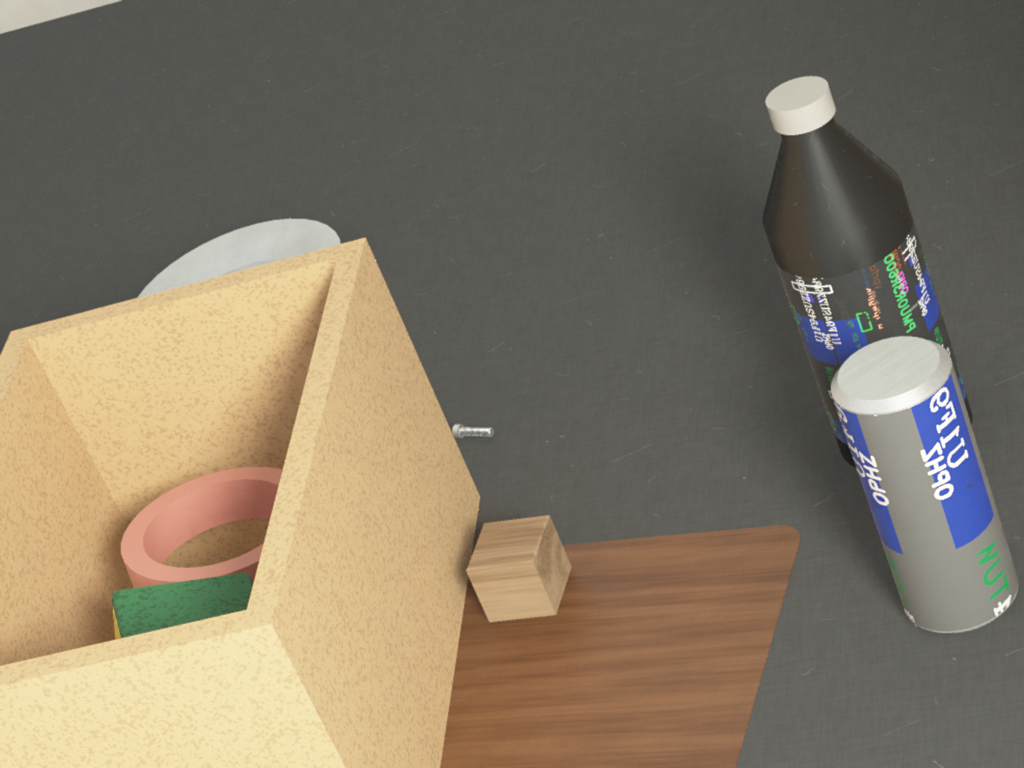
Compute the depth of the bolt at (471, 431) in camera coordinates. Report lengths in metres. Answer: 1.40 meters.
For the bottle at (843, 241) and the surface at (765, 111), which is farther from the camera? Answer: The surface at (765, 111).
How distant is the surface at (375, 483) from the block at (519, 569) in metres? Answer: 0.09 meters.
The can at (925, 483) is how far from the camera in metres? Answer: 1.09 meters.
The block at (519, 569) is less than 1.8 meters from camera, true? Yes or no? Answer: Yes.
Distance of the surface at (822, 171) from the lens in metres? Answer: 1.17 meters.
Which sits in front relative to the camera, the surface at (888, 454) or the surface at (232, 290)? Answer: The surface at (888, 454).
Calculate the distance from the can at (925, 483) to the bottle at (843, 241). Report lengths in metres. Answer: 0.14 meters.
